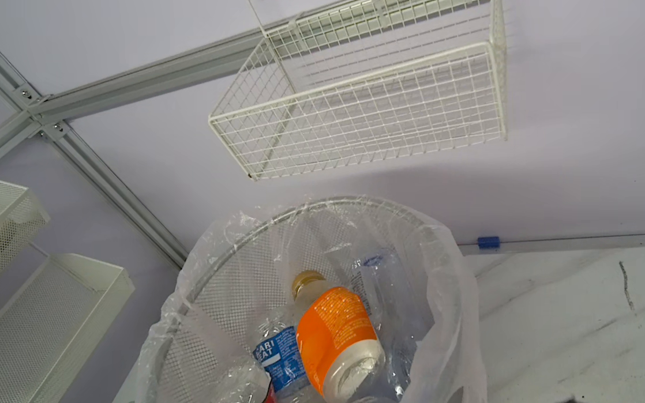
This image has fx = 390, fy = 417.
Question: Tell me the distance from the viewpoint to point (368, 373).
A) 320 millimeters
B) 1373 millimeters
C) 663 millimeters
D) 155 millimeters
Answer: A

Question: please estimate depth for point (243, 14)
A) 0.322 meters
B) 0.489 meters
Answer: B

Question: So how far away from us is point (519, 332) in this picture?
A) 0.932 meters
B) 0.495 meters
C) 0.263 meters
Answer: B

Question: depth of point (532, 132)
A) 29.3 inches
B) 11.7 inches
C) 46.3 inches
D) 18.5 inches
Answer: D

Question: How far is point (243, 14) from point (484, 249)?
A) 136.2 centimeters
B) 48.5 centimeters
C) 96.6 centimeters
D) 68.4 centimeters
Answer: B

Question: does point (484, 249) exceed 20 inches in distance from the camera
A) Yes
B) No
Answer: A

